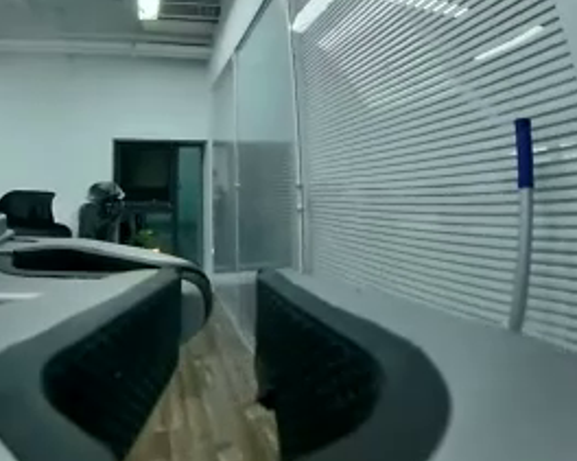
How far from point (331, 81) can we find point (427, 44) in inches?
20.13

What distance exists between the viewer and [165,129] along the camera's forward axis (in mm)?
3742

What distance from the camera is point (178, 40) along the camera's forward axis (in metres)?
3.363

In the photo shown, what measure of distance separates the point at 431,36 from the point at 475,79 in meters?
0.183

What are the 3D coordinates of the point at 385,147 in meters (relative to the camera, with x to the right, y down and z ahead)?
(0.304, -0.240, 1.007)

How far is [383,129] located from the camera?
3.286 ft

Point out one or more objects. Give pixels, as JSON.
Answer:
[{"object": "handle", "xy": [523, 228]}]

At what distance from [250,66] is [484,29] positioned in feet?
6.169

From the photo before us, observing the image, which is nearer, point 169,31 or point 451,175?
point 451,175

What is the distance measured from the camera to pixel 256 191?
2.199 metres

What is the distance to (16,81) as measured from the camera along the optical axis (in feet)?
9.224

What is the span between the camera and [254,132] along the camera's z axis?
2.177 m

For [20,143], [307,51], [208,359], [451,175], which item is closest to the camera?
[451,175]

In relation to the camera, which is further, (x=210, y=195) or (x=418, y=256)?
(x=210, y=195)

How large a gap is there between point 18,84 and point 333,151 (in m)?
3.930

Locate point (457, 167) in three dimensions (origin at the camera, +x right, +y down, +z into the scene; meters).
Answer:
(0.406, -0.129, 0.772)

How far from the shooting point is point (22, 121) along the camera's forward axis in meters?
2.951

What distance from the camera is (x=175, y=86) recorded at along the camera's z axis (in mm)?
3694
